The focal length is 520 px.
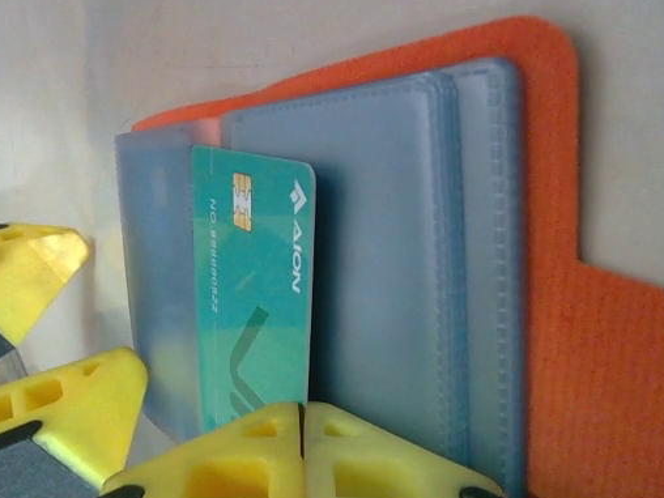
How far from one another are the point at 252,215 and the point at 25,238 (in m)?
0.17

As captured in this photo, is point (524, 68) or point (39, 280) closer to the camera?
point (524, 68)

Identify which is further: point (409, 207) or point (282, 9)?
point (282, 9)

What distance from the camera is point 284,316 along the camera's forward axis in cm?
9.7

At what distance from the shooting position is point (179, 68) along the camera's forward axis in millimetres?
142

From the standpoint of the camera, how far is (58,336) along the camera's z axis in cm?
33.1

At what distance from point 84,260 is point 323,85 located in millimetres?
184

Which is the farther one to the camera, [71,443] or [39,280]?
[39,280]

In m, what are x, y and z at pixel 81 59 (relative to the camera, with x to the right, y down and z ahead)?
(-0.110, -0.083, 0.216)

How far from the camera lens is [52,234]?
0.731ft

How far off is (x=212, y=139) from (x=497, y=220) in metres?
0.07

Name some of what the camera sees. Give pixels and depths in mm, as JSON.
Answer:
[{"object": "teal credit card", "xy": [252, 311], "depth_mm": 106}]

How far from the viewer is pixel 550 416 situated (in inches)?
2.67

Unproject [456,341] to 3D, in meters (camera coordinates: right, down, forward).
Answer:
(0.018, 0.013, 0.074)

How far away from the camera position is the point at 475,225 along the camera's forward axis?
0.07 m

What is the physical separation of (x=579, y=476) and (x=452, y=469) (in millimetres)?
15

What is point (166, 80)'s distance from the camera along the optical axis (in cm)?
15.0

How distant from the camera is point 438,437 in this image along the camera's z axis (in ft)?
0.26
